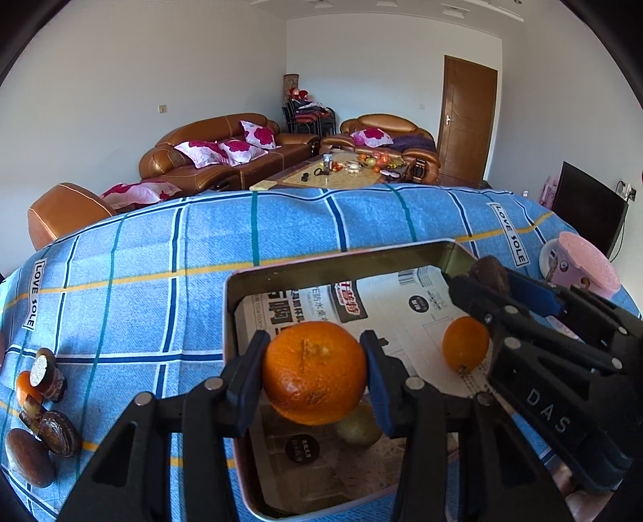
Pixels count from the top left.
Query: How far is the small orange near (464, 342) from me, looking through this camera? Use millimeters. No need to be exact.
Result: 135
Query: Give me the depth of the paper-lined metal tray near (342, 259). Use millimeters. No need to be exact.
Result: 184
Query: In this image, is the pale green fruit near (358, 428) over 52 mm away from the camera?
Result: Yes.
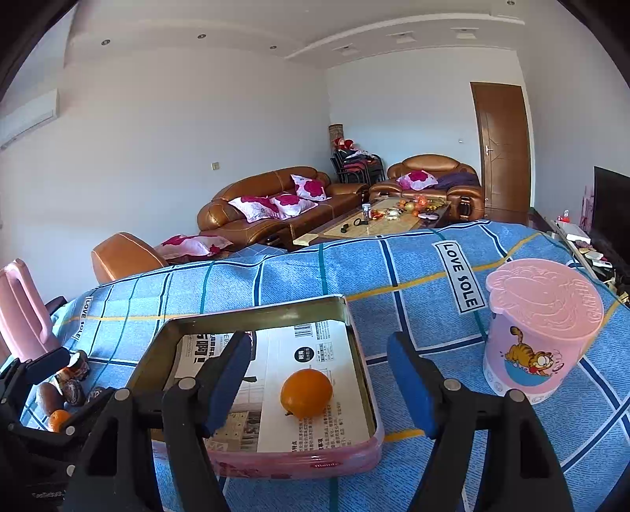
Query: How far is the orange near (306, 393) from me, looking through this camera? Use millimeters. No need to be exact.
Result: 151
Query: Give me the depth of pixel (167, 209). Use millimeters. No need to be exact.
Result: 2028
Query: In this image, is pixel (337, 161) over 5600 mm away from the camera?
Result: No.
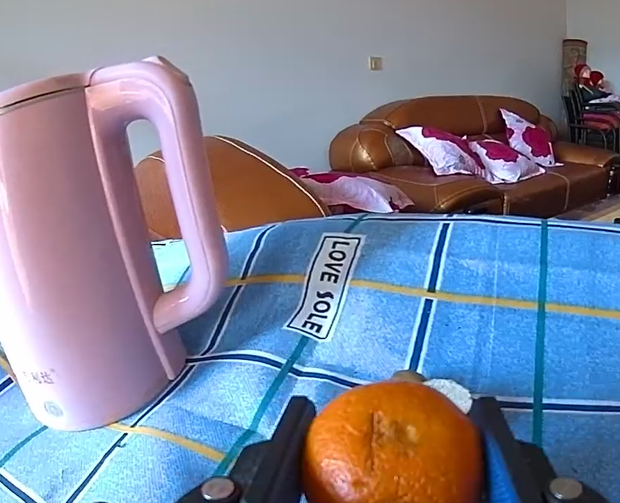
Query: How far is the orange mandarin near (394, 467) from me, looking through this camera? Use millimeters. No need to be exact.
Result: 79
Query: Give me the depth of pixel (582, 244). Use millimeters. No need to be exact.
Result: 270
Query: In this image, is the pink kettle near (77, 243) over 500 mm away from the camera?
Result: No.
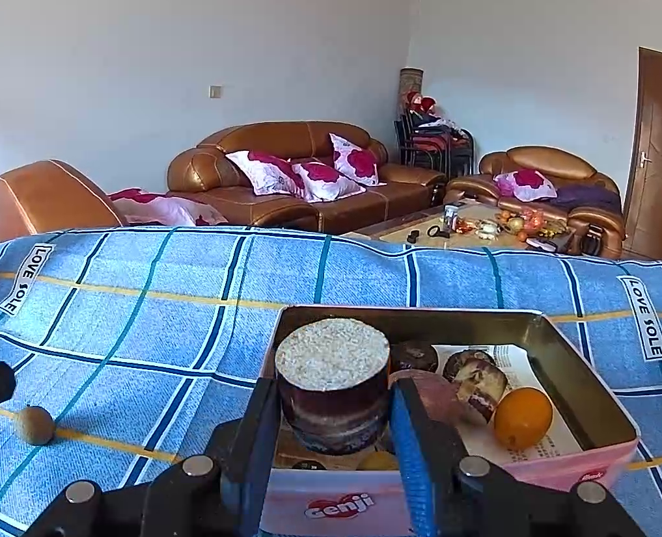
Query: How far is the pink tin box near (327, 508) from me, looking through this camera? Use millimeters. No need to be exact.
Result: 146
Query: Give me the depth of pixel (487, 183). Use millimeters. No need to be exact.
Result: 3140
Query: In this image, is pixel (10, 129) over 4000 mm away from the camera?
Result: No.
